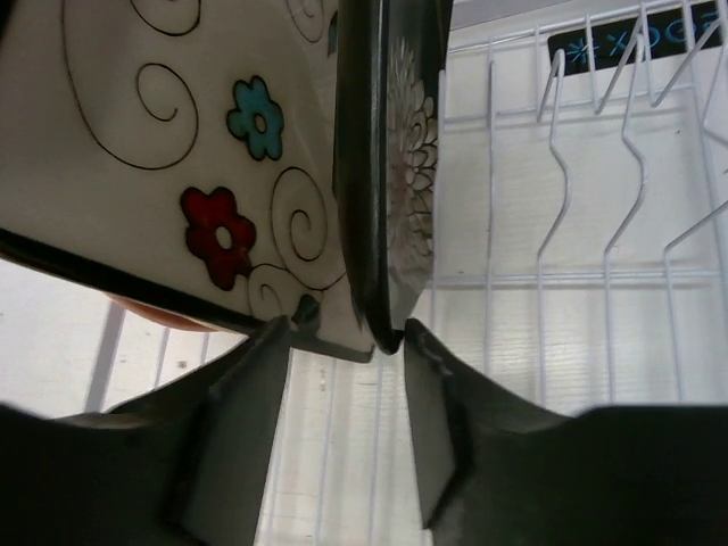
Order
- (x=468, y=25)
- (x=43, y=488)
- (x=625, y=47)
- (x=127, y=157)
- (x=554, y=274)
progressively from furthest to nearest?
(x=468, y=25) > (x=625, y=47) > (x=554, y=274) > (x=127, y=157) > (x=43, y=488)

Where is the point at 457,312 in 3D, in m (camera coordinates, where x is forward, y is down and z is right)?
(0.276, 0.020, 0.058)

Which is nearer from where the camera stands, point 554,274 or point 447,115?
point 554,274

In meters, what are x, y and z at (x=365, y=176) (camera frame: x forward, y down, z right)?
(0.114, -0.026, 0.000)

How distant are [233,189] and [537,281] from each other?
185 mm

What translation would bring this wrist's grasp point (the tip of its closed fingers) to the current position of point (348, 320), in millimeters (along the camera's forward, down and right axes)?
(82, 4, -2)

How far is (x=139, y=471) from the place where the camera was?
0.157 ft

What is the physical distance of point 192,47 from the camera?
15.2 cm

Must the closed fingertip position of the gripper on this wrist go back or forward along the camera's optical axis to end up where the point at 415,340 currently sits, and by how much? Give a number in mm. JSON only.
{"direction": "back", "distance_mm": 29}

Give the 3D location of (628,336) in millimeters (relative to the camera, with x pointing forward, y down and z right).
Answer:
(244, 31, 146)

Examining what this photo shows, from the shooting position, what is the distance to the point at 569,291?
259 millimetres

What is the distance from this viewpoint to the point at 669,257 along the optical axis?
0.805ft

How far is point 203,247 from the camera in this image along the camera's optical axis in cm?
14.7

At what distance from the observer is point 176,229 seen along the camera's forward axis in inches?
5.46

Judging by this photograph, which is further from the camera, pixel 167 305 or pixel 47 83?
pixel 167 305

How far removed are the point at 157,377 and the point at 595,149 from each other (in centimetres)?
33.9

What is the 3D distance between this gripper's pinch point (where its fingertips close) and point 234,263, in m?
0.05

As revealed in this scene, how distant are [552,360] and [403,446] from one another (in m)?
0.18

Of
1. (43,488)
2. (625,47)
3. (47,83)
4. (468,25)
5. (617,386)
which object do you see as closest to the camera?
(43,488)

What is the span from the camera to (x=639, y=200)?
0.839 ft

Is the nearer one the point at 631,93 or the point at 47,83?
the point at 47,83

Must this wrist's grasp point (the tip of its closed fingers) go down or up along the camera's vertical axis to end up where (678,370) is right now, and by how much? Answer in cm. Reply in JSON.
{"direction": "down", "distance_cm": 3.1}

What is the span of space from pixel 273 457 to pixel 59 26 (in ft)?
0.38

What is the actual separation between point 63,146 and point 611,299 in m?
0.26

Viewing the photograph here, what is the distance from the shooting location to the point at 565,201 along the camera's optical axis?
0.883 ft

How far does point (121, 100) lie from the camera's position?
12.5cm

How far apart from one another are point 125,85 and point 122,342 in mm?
273
